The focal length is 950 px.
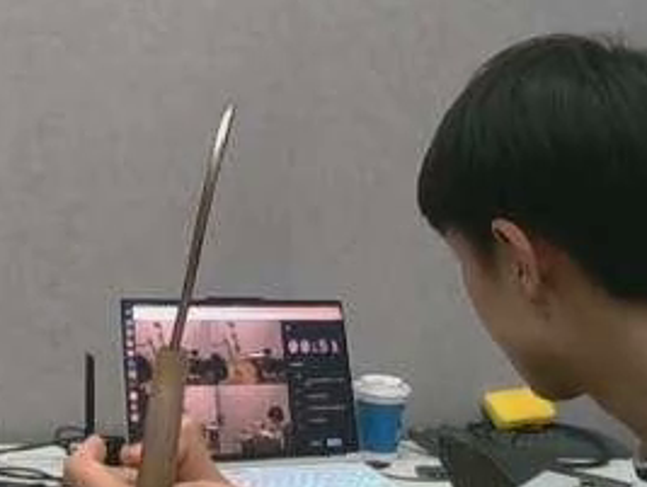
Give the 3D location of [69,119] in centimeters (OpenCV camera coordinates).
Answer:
(-40.3, -19.7, 146.8)

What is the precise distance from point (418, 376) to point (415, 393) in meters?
0.030

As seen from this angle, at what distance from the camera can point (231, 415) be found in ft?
4.354

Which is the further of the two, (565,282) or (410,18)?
(410,18)

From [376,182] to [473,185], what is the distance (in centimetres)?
97.0

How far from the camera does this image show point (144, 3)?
1.502 metres

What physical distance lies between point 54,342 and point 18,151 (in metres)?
0.311

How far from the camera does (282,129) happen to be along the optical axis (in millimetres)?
1597

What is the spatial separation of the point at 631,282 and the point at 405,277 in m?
1.025

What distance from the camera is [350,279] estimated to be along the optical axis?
1657 mm

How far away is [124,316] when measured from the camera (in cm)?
129.2

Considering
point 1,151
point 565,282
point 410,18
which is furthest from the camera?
point 410,18

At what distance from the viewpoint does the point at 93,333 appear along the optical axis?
59.12 inches

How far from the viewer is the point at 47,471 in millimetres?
1252

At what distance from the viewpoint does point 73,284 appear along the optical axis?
148.6cm

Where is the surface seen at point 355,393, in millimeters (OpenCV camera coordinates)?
(45, 234, 1509)

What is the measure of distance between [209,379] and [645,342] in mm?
754

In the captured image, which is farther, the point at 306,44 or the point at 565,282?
the point at 306,44

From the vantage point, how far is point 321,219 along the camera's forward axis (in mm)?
1631

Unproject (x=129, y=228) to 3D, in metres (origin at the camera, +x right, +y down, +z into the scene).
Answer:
(-0.314, -0.024, 1.514)

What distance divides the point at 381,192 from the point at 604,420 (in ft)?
1.890

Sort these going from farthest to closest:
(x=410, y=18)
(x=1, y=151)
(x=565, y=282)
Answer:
1. (x=410, y=18)
2. (x=1, y=151)
3. (x=565, y=282)

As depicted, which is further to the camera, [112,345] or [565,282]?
[112,345]
